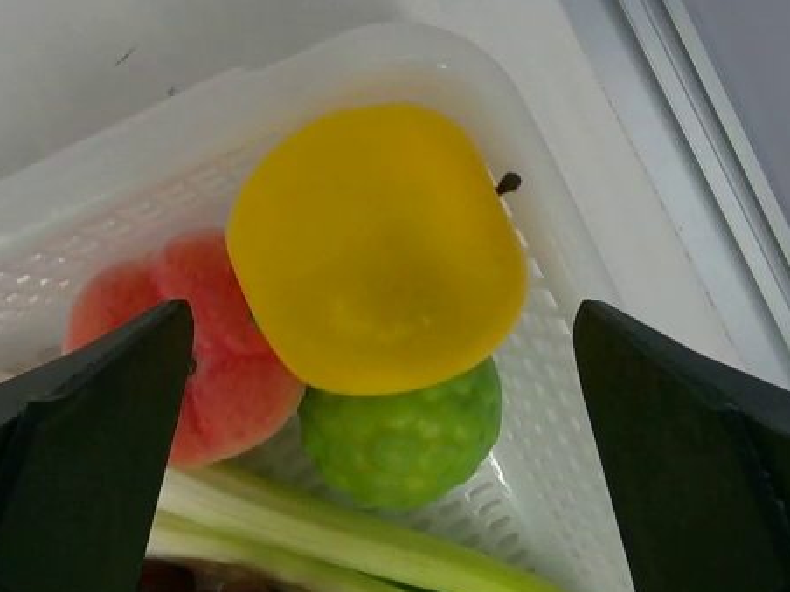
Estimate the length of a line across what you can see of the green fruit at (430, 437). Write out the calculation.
Physical size ≈ 6.5 cm
Edges: (311, 457), (499, 426)
Size in the image = sqrt((499 - 311)^2 + (457 - 426)^2) = 191 px
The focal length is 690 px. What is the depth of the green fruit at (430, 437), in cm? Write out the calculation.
Depth = focal length * physical size / size in the image = 690 * 6.5 / 191 = 23.5 cm
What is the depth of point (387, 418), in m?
0.214
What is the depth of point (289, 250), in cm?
16.7
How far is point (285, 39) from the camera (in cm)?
27.2
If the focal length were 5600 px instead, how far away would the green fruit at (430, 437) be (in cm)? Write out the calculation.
Depth = focal length * physical size / size in the image = 5600 * 6.5 / 191 = 190.6 cm
